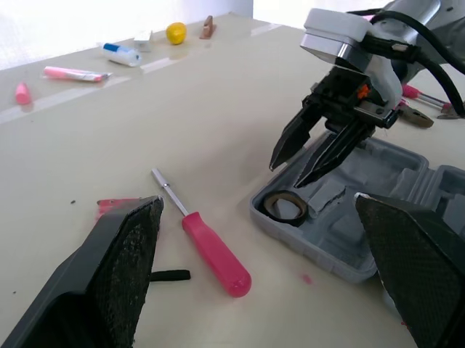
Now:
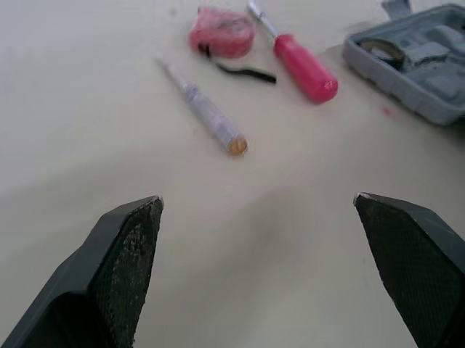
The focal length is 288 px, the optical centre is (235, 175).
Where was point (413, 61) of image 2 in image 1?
[317, 211]
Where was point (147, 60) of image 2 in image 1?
hidden
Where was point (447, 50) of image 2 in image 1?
[344, 184]
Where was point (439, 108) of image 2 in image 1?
[350, 271]
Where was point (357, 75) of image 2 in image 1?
[270, 236]
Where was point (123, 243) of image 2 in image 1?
on the gripper
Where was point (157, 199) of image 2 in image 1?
on the gripper
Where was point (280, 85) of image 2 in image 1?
[194, 279]
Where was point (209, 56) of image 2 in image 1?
hidden
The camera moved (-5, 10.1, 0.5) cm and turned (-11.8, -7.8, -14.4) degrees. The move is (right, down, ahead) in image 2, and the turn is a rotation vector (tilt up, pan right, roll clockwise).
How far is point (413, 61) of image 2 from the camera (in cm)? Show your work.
In image 1: (317, 211)
Lens distortion: small
Without the rotation = (317, 211) rotated by (11.8, 7.8, 14.4) degrees = (355, 177)
Disparity in y = 177 - 61 = 116 px
Pixels from centre = 177 - 175 = 2 px
Depth = (focal length · move down - pixels from centre · move ahead) / disparity = (288 · 10.1 - 2 · 0.5) / 116 = (2908.8 - 1) / 116 = 2907.8 / 116 = 25.1 cm
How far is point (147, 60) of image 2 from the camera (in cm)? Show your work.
In image 1: hidden, so can't triangulate
Depth by eye ≈ 22.9 cm
